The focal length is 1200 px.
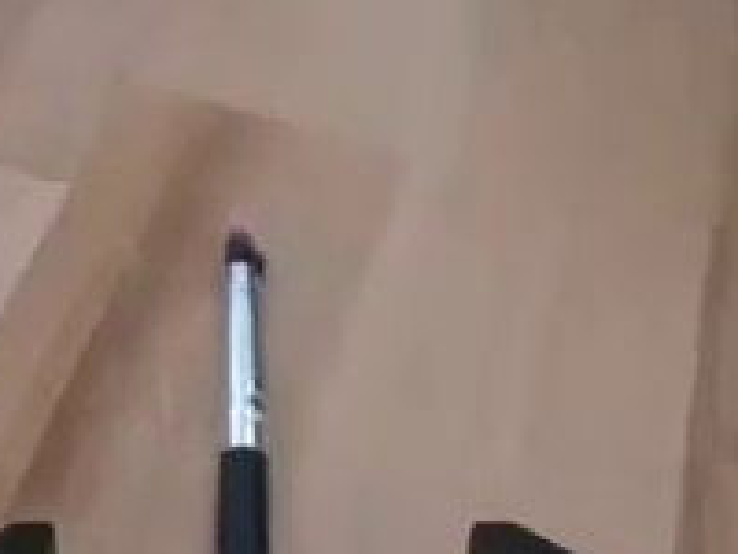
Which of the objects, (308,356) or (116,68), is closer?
(308,356)

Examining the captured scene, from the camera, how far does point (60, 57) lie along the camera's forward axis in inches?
7.76

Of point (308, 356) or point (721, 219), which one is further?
point (721, 219)

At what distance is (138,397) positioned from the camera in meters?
0.16

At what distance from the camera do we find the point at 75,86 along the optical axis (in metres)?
0.19

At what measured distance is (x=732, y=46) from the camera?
0.23 metres

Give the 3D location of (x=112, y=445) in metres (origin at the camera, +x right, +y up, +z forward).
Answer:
(-0.033, -0.022, 0.150)

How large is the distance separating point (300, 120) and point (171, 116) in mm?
21

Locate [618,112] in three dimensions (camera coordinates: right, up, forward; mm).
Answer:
(40, 27, 210)

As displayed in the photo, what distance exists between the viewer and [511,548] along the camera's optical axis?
0.10 metres

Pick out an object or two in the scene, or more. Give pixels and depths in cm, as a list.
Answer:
- thin brush (245, 493): 14.7 cm

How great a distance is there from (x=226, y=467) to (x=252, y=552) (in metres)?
0.01

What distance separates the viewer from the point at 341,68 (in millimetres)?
206

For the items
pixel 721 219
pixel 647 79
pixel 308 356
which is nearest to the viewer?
pixel 308 356

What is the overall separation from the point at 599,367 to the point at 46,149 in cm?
8.8

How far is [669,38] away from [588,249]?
0.06 meters

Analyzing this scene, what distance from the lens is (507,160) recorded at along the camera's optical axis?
0.20 m

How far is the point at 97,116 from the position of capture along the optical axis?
0.621 ft
